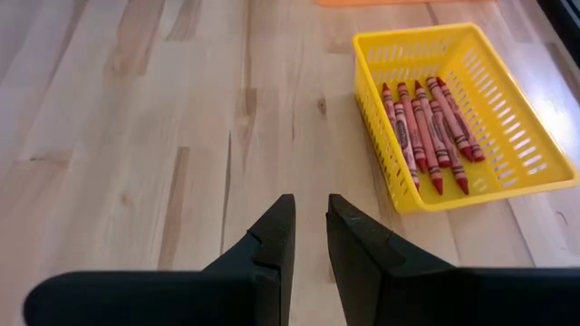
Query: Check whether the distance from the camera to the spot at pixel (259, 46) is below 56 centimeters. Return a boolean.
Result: True
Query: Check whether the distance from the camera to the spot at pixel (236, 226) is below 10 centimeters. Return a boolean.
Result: False
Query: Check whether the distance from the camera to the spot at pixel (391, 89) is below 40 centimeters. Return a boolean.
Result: True
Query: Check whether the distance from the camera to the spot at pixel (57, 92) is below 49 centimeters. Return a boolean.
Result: True
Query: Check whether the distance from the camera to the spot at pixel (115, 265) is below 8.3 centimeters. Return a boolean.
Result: False
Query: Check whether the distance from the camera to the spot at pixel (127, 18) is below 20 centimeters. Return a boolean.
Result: False
